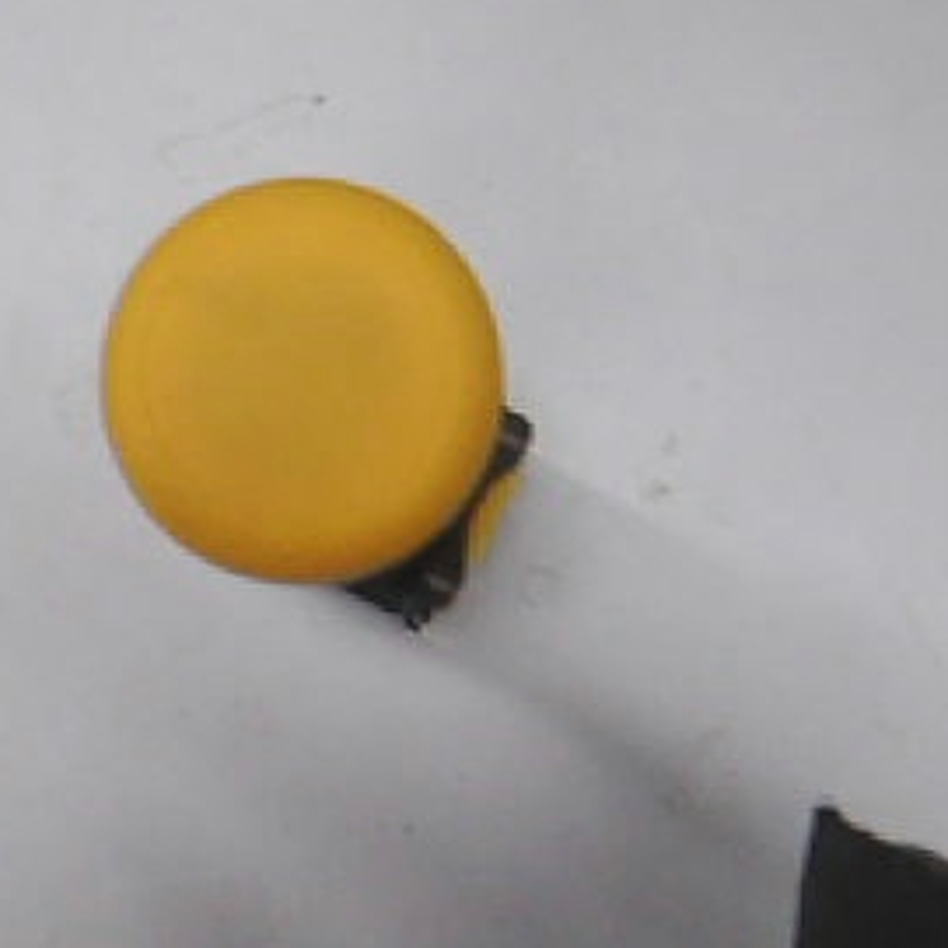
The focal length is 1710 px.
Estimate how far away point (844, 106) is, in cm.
23.3
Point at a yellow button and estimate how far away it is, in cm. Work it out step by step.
Pixel: (302, 351)
Endpoints: (304, 180), (304, 578)
Size in pixels = 578 - 180 = 398 px
Actual size ≈ 3.8 cm
Depth = focal length * actual size / size in pixels = 1710 * 3.8 / 398 = 16.3 cm
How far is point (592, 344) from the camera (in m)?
0.233
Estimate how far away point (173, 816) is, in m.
0.232
